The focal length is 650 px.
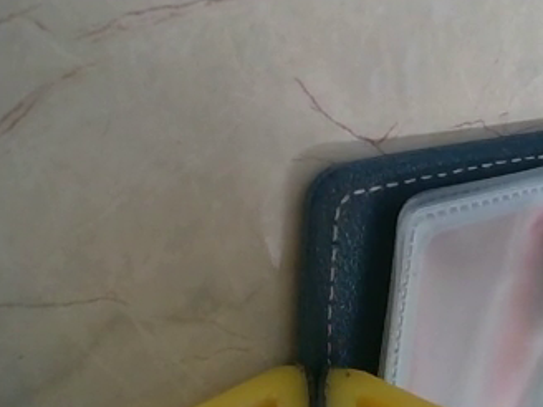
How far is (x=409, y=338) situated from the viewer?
0.296ft

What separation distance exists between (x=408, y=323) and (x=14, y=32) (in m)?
0.060

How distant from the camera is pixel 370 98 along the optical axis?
8.3cm

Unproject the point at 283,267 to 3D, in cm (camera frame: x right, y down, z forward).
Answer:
(0.2, 0.8, 8.7)

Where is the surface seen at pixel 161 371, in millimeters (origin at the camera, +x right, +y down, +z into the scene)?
(-14, 21, 84)

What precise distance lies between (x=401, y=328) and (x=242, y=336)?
2.1 centimetres

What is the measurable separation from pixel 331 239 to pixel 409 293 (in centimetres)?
1.3

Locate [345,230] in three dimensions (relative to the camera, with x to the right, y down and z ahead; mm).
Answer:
(10, 3, 85)

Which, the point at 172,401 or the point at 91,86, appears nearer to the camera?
the point at 91,86

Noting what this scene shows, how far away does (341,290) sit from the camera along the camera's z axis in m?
0.087

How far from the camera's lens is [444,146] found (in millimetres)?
93

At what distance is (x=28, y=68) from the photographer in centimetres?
6.3

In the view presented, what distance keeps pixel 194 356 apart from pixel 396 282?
2.8 cm

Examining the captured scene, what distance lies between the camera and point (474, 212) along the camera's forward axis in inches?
3.46

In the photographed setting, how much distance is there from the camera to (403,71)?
84 millimetres

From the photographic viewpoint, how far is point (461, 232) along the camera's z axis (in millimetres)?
88

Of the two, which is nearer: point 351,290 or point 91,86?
point 91,86

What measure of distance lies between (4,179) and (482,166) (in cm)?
6.3

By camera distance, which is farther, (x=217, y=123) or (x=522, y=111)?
(x=522, y=111)

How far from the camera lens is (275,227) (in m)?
0.084

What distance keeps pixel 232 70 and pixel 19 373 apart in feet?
0.135
